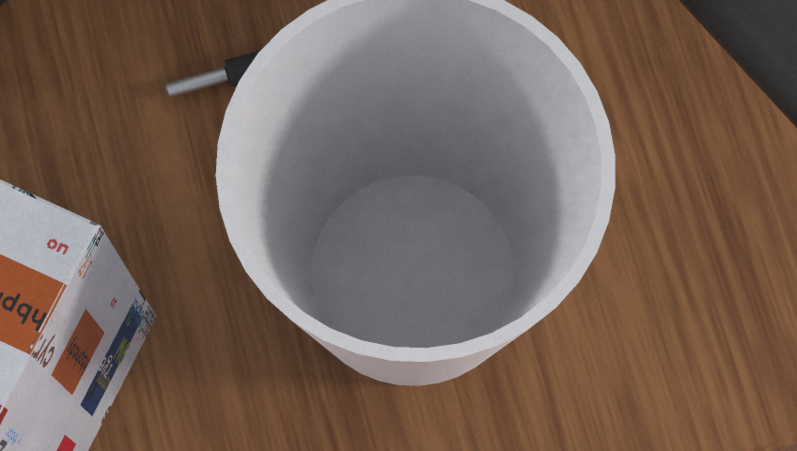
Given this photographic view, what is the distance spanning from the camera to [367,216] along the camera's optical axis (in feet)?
1.57

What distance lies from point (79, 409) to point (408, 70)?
117mm

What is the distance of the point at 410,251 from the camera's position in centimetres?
47.5

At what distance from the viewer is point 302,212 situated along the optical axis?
45.3 cm

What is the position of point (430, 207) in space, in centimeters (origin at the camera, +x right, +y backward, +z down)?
(0.9, -47.8, -0.5)

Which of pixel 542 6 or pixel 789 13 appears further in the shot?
pixel 542 6

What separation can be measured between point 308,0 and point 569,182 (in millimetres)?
123

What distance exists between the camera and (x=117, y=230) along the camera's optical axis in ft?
1.58

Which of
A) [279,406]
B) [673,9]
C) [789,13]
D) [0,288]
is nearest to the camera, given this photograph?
[0,288]

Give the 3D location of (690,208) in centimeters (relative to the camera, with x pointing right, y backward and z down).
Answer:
(8.0, -48.2, -0.5)

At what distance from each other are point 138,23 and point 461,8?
0.442ft

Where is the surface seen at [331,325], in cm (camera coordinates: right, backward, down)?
(-1.8, -46.9, 2.7)

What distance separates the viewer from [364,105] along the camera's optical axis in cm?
43.7

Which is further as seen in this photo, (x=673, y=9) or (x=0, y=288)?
(x=673, y=9)

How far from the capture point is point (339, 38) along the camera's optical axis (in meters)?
0.40

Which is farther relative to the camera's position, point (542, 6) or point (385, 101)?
point (542, 6)

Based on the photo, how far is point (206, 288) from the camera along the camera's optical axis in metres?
0.48

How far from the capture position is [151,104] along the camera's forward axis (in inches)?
19.30

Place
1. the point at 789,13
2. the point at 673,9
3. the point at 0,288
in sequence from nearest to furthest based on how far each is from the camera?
the point at 0,288 < the point at 789,13 < the point at 673,9

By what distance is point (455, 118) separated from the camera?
44.5cm

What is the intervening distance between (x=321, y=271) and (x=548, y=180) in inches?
3.05

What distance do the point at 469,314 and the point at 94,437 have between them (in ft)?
0.34

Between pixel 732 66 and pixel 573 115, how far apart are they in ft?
0.37
